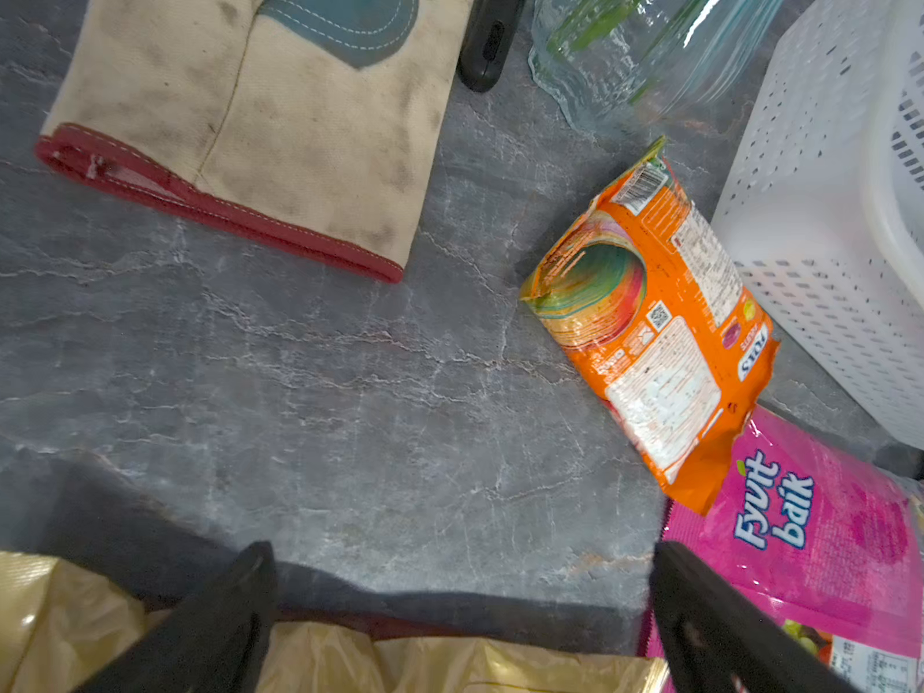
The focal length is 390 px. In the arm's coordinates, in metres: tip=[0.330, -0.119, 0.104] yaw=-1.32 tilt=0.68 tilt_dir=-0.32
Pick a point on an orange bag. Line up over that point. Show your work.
Orange bag: at (636, 292)
Spot straight below the gripper: (378, 477)
Error right in the image ≈ 0.123 m
Error up in the image ≈ 0.084 m
Image right, in the arm's axes = (cos(yaw), sin(yaw)) = (cos(-1.32), sin(-1.32)) = (0.248, -0.969)
Image up, in the arm's axes = (-sin(yaw), cos(yaw)) = (0.969, 0.248)
Move = error right × image right + error up × image up = 0.123 × (0.248, -0.969) + 0.084 × (0.969, 0.248) = (0.112, -0.098) m
Goal = tip + move = (0.330, -0.119) + (0.112, -0.098) = (0.442, -0.217) m
Length of the move = √(0.112² + (-0.098)²) = 0.149 m
Lined up already (within 0.02 m)? 0.149 ≥ 0.02, so no
